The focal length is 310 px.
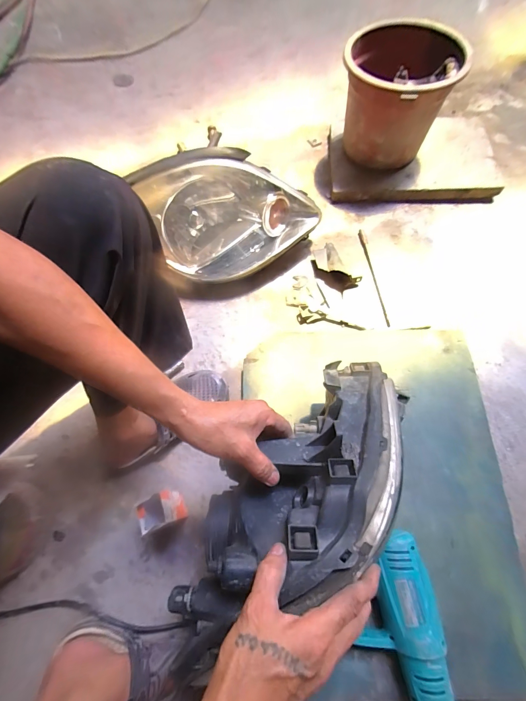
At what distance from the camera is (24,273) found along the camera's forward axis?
25.3 cm

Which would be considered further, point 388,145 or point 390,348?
point 388,145

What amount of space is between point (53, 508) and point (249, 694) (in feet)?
1.685

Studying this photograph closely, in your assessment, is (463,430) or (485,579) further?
(463,430)

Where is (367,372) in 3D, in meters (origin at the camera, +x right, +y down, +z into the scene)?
(0.161, 0.033, 0.484)

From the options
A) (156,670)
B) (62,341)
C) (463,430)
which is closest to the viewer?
(62,341)

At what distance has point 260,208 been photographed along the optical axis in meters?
0.694

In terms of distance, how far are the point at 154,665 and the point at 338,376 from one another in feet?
1.557

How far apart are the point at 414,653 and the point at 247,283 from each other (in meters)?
0.745

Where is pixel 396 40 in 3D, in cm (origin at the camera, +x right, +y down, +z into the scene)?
(32.5, -75.6, 76.7)

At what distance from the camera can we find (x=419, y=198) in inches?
33.06

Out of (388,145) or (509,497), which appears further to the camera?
(388,145)

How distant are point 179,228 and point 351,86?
512 mm

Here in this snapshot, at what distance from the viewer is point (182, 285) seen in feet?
2.646

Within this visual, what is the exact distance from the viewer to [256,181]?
658 millimetres

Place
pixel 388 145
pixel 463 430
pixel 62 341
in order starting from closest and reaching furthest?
pixel 62 341 < pixel 463 430 < pixel 388 145

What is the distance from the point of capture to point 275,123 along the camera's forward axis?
104.4cm

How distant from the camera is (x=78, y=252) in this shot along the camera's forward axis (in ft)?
0.995

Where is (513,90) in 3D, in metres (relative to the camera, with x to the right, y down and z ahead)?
(0.840, -0.875, 1.055)

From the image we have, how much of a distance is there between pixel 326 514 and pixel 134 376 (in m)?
0.235

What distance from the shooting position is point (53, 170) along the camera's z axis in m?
0.289

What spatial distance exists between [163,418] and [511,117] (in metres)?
1.390

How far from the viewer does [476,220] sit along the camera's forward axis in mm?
846
